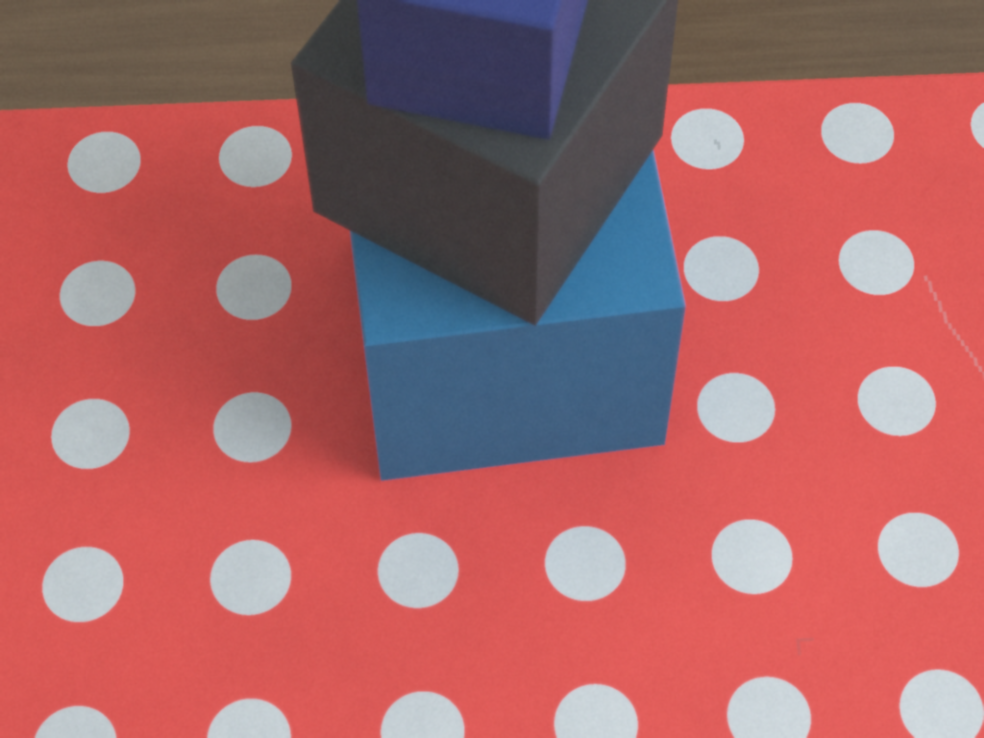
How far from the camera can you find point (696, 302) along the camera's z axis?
1.410 feet

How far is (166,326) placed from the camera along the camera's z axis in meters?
0.43

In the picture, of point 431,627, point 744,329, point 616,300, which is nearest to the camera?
point 616,300

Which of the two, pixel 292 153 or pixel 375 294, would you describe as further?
pixel 292 153

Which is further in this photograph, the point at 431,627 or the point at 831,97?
the point at 831,97

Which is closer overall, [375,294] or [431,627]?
[375,294]

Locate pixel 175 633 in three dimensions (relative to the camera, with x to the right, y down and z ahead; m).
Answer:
(-0.059, 0.049, 0.398)

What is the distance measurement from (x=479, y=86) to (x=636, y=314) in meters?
0.06

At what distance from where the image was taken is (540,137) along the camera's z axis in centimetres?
32.7

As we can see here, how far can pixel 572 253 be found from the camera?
36.3 centimetres

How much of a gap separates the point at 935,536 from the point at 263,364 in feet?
0.44

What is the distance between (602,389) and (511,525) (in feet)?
0.12

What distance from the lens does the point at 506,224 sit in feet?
1.12

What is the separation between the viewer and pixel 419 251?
0.36 meters

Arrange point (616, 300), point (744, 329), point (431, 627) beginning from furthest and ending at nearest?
point (744, 329) > point (431, 627) > point (616, 300)

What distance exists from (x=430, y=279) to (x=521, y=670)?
77 millimetres

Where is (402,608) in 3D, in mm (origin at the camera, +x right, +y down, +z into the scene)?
(-17, 45, 400)

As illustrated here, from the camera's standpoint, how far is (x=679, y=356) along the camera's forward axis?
1.392 feet

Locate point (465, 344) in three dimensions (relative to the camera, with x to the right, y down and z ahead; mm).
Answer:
(-5, -4, 367)

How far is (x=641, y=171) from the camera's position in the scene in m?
0.38

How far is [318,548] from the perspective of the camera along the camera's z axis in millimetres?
405

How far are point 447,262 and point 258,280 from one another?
3.18 inches

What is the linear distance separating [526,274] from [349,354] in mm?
83
